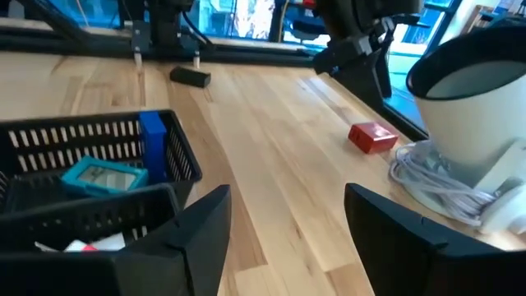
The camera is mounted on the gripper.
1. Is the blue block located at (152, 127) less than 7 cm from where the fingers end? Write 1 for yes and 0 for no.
0
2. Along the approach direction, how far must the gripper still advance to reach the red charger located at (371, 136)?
0.259 m.
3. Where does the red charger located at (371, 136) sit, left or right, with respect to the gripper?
Right.
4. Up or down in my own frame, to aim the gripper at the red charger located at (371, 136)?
Down.
